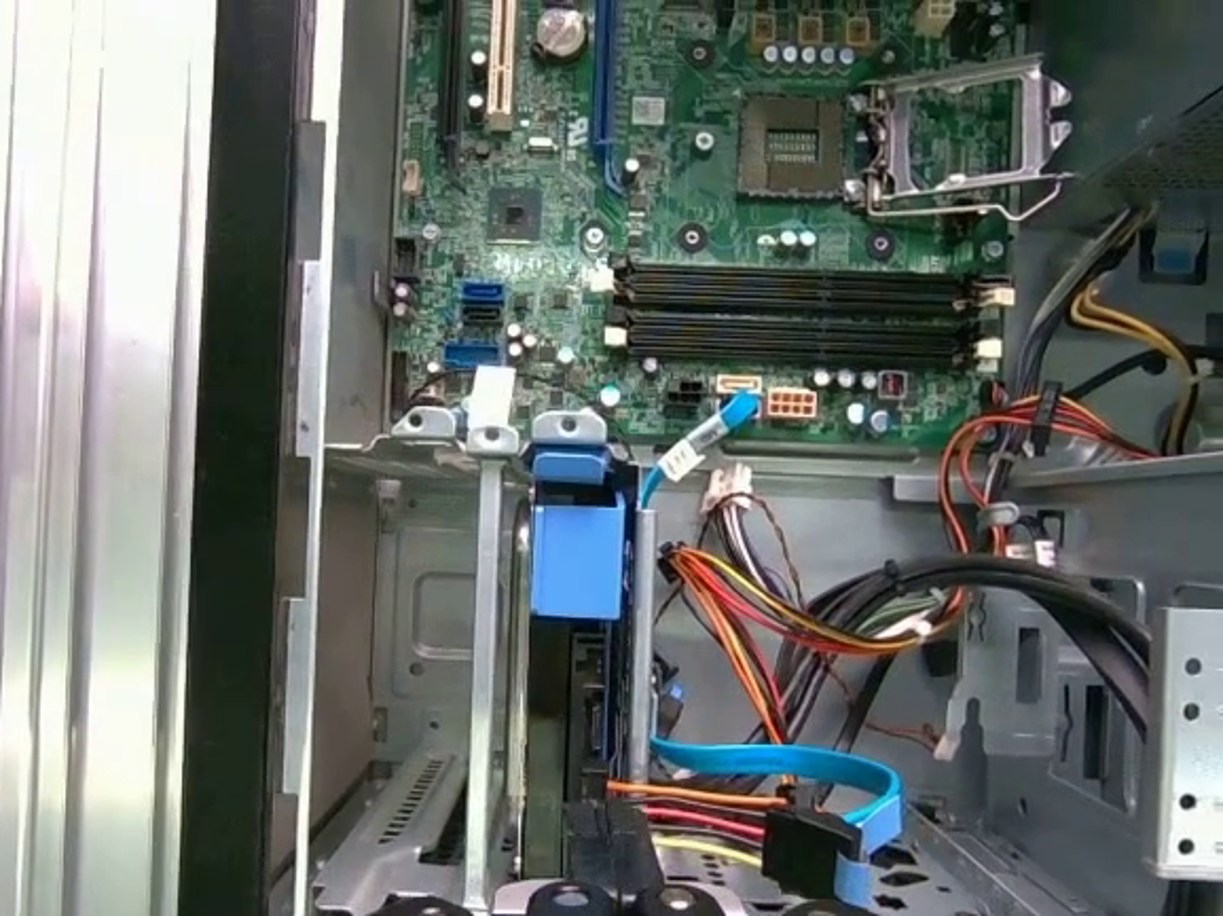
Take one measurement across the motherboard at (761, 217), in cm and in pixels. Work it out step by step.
Actual size ≈ 24.6 cm
Endpoints: (398, 201), (1009, 229)
Size in pixels = √((1009 - 398)² + (229 - 201)²) = 612 px
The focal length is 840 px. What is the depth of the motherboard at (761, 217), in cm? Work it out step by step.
Depth = focal length · actual size / size in pixels = 840 · 24.6 / 612 = 33.8 cm
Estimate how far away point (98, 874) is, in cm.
36.7
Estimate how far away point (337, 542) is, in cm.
28.6
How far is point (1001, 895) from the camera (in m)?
0.252
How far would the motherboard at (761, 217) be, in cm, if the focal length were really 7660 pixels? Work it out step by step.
Depth = focal length · actual size / size in pixels = 7660 · 24.6 / 612 = 307.9 cm
